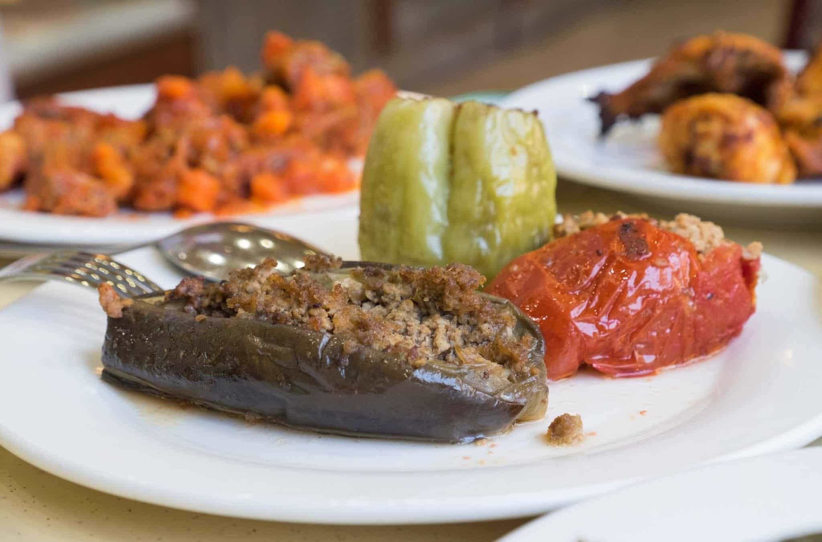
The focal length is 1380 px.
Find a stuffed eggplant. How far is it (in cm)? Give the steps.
Position in the image: (336, 349)
Opposite edges: (106, 332), (543, 365)
Apparent size = √((543 − 106)² + (365 − 332)²) = 438 px
Physical size ≈ 12.3 cm
Distance = focal length × physical size ÷ apparent size = 1380 × 12.3 ÷ 438 = 38.8 cm
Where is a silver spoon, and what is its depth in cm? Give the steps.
Position in the image: (232, 248)
Opposite edges: (155, 245), (323, 251)
Apparent size = √((323 − 155)² + (251 − 245)²) = 168 px
Physical size ≈ 6.0 cm
Distance = focal length × physical size ÷ apparent size = 1380 × 6.0 ÷ 168 = 49.3 cm
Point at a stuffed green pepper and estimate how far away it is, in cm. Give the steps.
Position in the image: (454, 184)
Opposite edges: (363, 191), (555, 179)
Apparent size = √((555 − 363)² + (191 − 179)²) = 192 px
Physical size ≈ 6.6 cm
Distance = focal length × physical size ÷ apparent size = 1380 × 6.6 ÷ 192 = 47.4 cm
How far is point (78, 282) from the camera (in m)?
0.44
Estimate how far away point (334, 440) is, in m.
0.38
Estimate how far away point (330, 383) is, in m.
0.38
